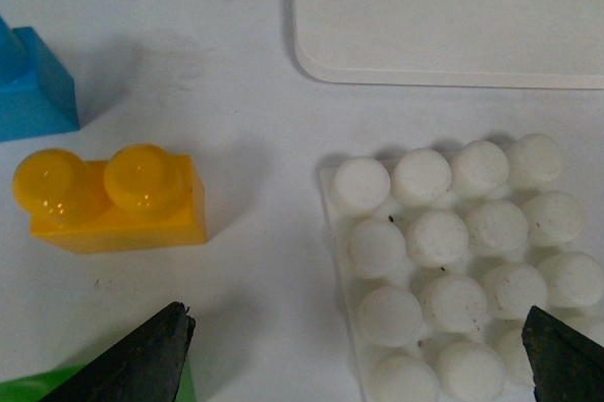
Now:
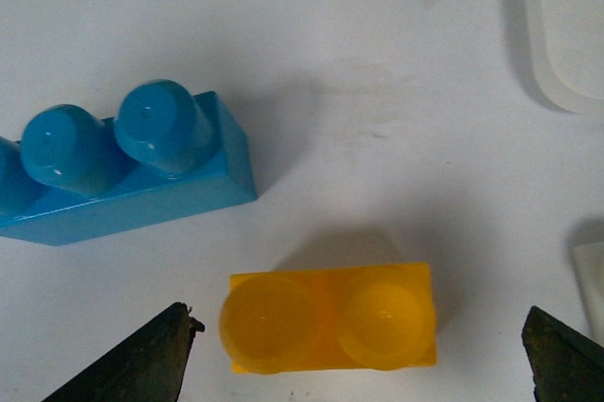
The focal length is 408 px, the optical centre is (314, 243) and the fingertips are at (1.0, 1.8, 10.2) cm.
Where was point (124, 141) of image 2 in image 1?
out of view
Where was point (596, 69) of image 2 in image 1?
[330, 50]
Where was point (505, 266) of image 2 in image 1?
[271, 184]
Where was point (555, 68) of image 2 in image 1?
[302, 46]
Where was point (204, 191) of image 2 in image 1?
[20, 110]
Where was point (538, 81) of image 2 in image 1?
[297, 57]
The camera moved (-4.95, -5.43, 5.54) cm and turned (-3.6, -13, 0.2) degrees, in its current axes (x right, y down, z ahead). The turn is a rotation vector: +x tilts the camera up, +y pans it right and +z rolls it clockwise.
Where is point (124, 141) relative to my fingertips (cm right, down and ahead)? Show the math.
In image 1: out of view, so can't triangulate
Depth by eye: about 12.2 cm
Right of the camera = (x - centre x) * depth / focal length = (124 - 314) * 12.2 / 408 = -5.7 cm
Down from the camera = (y - centre y) * depth / focal length = (141 - 243) * 12.2 / 408 = -3.0 cm
Offset = (right, down, depth) - fingertips = (-5.7, -3.0, 12.2) - (1.0, 1.8, 10.2) = (-6.7, -4.8, 2.0) cm
Between the fingers? no
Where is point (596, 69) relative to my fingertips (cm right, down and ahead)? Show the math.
In image 1: (330, 50)
Lens distortion: small
With the camera's turn undone = (330, 50) rotated by (3.6, 13, -0.2) degrees = (427, 10)
Disparity in x = 427 - 596 = -169 px
Pixels from centre = 427 - 314 = 113 px
Depth = (focal length * move right - pixels from centre * move ahead) / disparity = (408 * (-4.95) - 113 * 5.54) / (-169) = (-2019.6 - 626.02) / (-169) = -2645.62 / (-169) = 15.7 cm
Right of the camera: about 11.0 cm
Down from the camera: about -6.8 cm
Offset = (right, down, depth) - fingertips = (11.0, -6.8, 15.7) - (1.0, 1.8, 10.2) = (10.0, -8.6, 5.5) cm
Between the fingers? no
